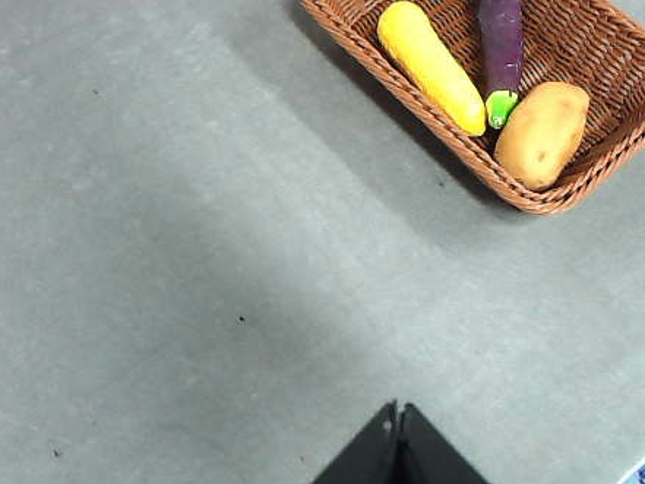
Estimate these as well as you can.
Vertical direction in the photo, the shallow woven wicker basket located at [581, 41] to the brown potato: down.
For the brown potato to be centred across the width of the image, it must move to the left.
